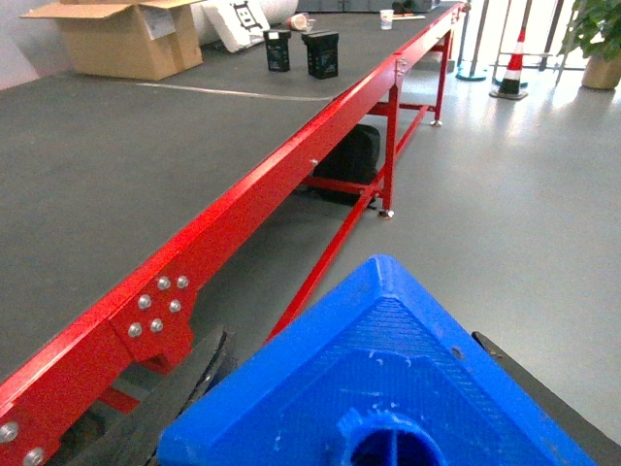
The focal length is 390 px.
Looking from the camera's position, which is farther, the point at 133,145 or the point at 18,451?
the point at 133,145

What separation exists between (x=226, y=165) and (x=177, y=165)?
0.11 metres

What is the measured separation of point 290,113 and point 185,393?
3.519 feet

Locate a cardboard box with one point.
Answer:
(121, 39)

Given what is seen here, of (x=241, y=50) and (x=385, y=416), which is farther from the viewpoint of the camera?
(x=241, y=50)

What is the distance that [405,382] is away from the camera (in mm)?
61

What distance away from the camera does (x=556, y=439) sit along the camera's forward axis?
0.06 m

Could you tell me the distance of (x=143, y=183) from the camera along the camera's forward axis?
0.79 m

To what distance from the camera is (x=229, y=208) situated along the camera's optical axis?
27.68 inches

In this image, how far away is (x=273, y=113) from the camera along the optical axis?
3.552ft

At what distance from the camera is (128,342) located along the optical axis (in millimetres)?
531

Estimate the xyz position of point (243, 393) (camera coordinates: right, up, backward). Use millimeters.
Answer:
(-12, -25, -64)

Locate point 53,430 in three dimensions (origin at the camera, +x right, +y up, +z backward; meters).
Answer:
(-0.301, -0.215, -0.447)

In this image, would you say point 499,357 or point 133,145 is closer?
point 499,357

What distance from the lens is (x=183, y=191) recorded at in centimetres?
75.6

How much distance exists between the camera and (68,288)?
0.55 metres

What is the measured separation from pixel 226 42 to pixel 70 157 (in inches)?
42.04

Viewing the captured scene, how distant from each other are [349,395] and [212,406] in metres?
0.02
